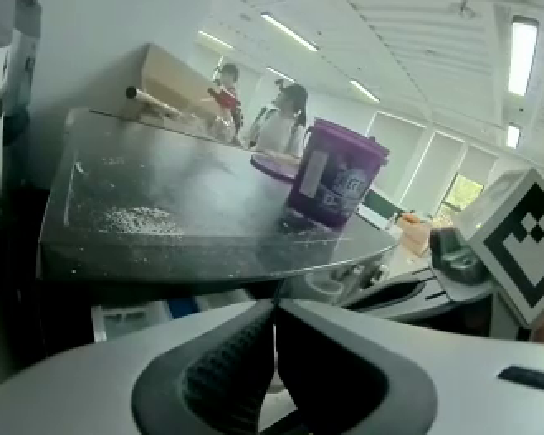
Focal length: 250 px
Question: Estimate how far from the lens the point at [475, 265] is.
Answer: 12.9 cm.

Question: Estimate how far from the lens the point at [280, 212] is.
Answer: 39.9 cm.

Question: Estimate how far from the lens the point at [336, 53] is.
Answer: 382.1 cm.

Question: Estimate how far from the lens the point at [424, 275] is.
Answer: 18.3 cm.

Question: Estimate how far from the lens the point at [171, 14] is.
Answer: 106.7 cm.

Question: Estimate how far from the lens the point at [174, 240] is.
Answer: 22.2 cm.

